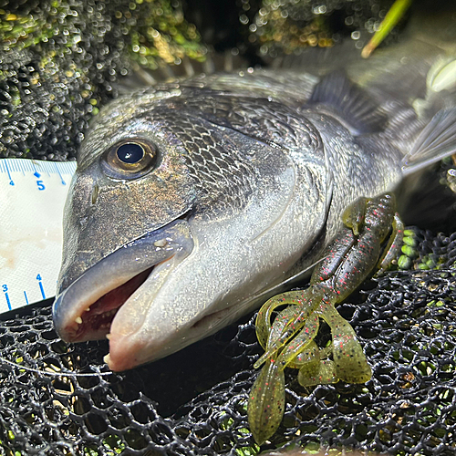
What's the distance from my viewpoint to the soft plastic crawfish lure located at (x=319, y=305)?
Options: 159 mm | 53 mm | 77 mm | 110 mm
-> 159 mm
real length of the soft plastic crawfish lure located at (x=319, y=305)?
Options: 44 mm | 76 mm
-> 76 mm
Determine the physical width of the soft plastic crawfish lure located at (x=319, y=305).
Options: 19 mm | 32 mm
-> 32 mm
